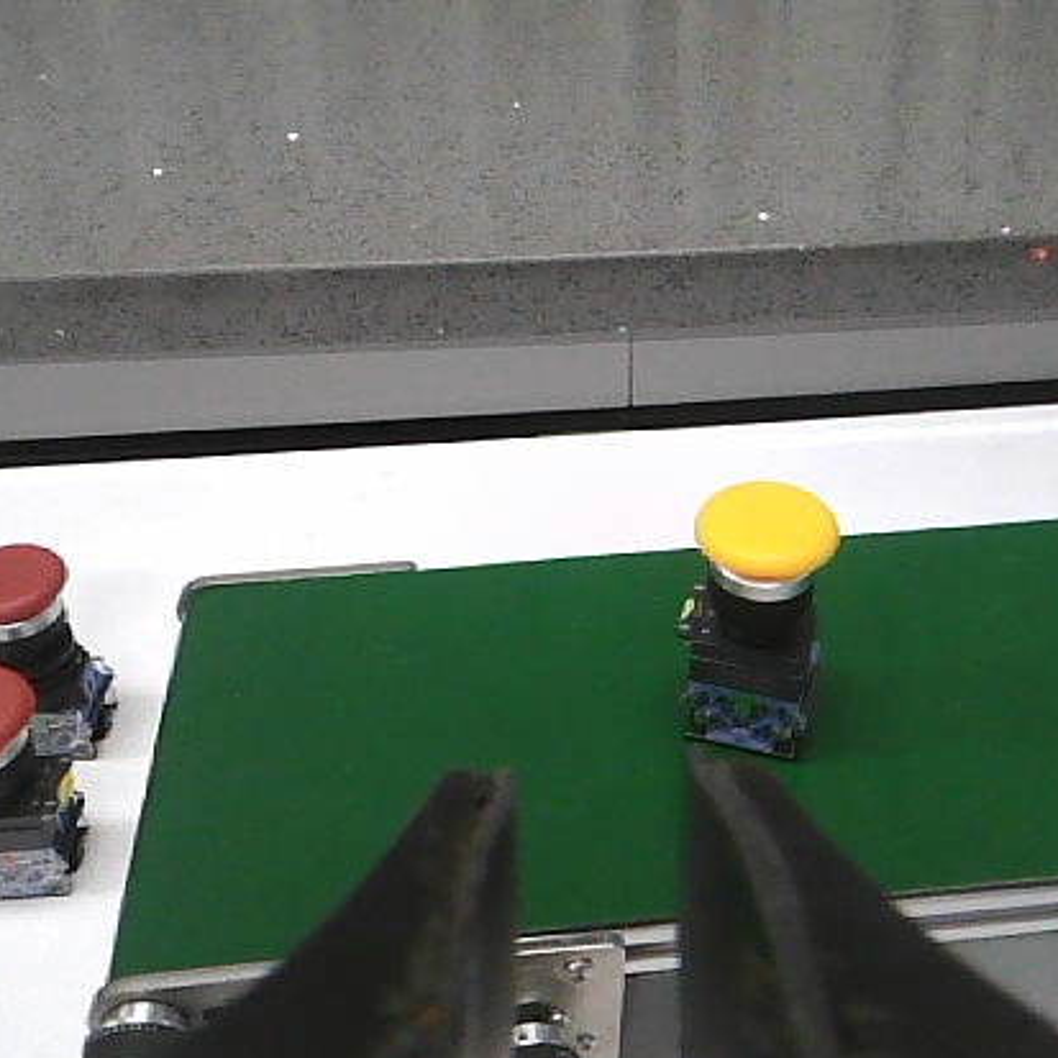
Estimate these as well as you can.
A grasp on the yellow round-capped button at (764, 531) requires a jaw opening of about 37 millimeters.
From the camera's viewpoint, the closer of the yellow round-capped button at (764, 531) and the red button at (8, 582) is the yellow round-capped button.
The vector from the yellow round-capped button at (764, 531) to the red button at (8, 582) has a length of 253 millimeters.
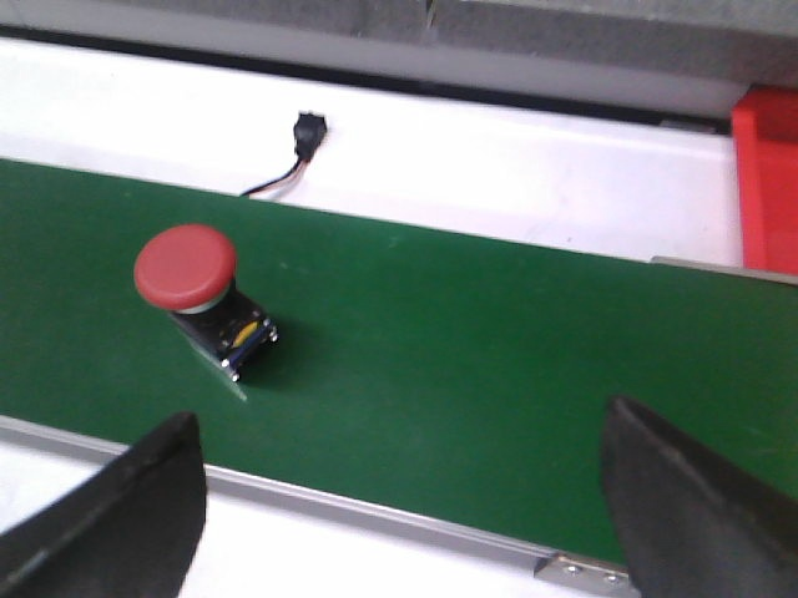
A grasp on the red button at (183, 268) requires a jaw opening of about 35 millimeters.
